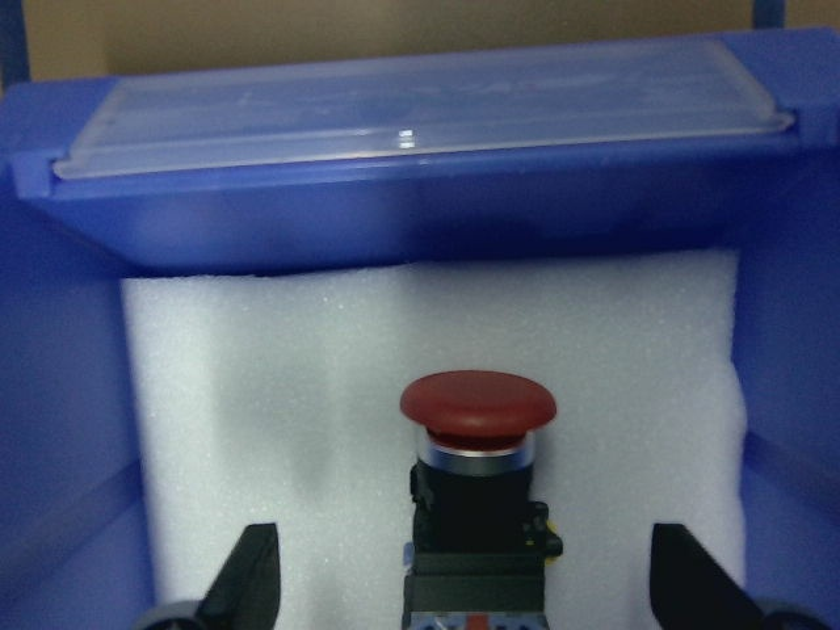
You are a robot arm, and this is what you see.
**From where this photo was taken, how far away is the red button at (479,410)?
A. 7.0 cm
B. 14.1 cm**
B

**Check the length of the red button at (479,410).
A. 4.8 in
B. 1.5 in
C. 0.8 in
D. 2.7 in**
B

